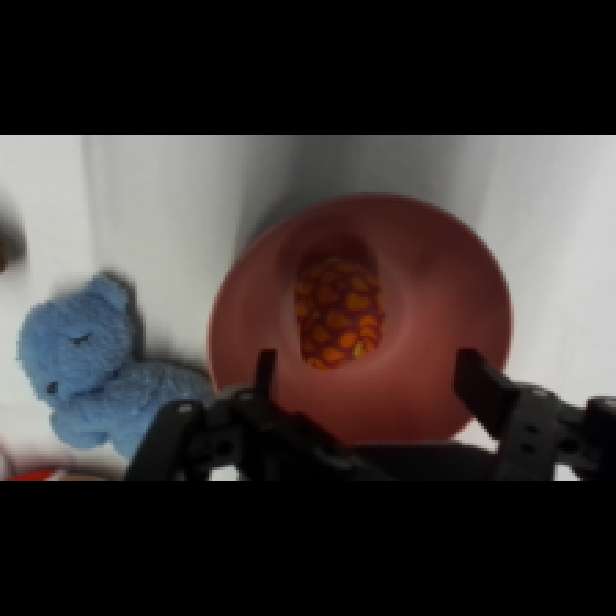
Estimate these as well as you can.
proximity winner the point at (578, 312) vs the point at (9, 218): the point at (9, 218)
estimated depth of the point at (92, 262): 9 inches
the point at (48, 152) depth estimate: 8 inches
